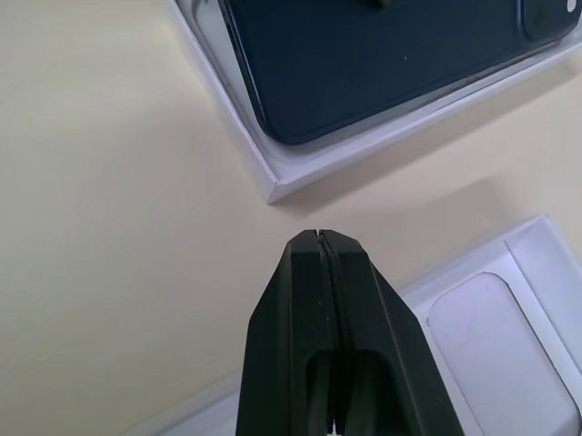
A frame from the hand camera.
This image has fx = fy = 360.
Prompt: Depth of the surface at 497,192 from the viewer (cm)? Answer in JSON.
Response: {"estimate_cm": 17}

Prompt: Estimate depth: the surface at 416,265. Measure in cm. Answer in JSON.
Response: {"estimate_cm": 15}

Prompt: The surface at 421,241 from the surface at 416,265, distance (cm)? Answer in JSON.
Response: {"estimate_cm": 1}

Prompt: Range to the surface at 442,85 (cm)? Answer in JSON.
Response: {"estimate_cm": 17}

